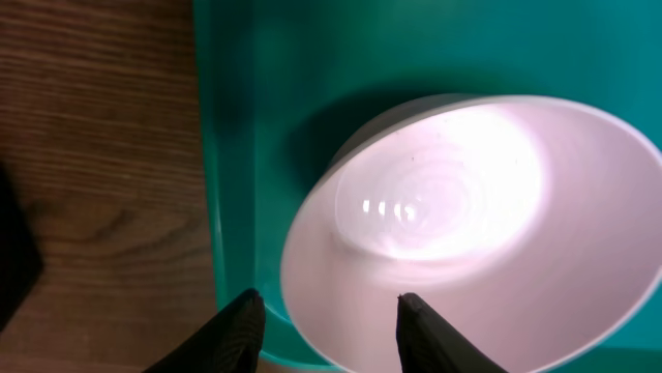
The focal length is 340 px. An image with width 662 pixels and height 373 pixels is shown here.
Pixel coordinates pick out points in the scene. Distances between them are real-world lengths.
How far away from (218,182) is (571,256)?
137 mm

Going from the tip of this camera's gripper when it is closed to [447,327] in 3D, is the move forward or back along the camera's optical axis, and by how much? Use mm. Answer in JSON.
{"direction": "back", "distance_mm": 24}

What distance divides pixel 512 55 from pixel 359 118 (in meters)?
0.059

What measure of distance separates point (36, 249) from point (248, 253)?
0.346 feet

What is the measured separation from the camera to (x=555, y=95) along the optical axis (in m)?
0.126

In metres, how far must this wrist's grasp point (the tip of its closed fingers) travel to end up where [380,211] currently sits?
0.057

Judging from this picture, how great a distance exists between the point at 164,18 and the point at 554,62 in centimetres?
13.8

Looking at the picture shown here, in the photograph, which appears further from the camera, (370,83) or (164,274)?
(164,274)

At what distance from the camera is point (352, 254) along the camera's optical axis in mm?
151

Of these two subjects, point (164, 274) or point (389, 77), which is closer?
point (389, 77)

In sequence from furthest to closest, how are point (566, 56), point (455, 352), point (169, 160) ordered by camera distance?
point (169, 160)
point (566, 56)
point (455, 352)

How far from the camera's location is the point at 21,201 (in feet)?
0.490

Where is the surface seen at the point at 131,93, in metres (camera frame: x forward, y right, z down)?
(0.127, -0.076, -0.036)

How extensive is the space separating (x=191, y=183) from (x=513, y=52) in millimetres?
136

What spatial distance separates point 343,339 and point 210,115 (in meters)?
0.099

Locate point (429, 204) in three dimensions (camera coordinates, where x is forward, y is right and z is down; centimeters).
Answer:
(14.1, 4.1, 0.7)

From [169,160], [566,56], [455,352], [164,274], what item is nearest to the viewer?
[455,352]

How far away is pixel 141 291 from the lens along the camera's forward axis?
0.583ft

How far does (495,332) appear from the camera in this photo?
140mm

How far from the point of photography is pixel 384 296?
15.1 cm

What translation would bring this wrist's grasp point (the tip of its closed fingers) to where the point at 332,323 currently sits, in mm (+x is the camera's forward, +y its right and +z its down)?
(37, 1, 20)

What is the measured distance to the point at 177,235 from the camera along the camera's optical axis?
16.0 centimetres

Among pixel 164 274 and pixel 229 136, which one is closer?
pixel 229 136

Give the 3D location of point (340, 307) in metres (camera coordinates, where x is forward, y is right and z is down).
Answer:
(0.139, 0.004, 0.049)

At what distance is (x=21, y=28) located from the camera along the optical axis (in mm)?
115

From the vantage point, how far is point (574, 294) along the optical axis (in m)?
0.125

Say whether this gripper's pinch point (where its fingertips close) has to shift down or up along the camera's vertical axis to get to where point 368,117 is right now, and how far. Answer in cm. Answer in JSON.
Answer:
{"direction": "up", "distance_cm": 6.1}
